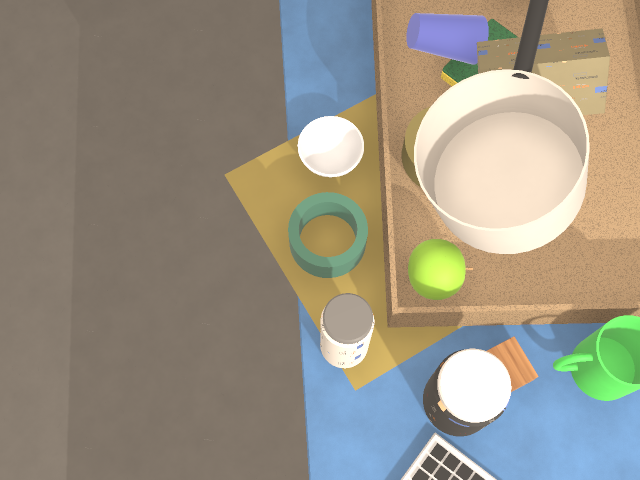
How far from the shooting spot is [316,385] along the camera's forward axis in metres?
1.072

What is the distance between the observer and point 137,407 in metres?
1.703

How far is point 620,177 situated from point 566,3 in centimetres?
28.7

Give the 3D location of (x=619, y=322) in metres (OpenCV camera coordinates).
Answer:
(0.360, 0.099, 1.014)

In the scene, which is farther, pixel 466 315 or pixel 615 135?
pixel 615 135

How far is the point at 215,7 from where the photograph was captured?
2017 millimetres

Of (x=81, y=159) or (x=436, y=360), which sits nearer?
(x=436, y=360)

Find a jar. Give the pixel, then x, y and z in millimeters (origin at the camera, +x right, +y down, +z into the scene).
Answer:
(346, 330), at (30, 101, 942)

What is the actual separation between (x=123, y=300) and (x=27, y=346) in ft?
0.705

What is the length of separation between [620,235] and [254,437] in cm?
86.5

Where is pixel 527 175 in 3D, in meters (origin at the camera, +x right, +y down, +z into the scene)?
(0.264, -0.082, 1.072)

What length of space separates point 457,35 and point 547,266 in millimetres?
332

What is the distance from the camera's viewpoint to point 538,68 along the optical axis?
1.064m

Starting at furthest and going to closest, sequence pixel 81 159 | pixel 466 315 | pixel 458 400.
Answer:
pixel 81 159
pixel 466 315
pixel 458 400

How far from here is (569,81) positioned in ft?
3.530

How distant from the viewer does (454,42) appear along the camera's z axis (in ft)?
3.721

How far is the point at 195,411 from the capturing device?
1.701 meters

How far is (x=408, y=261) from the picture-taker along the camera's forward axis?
1124mm
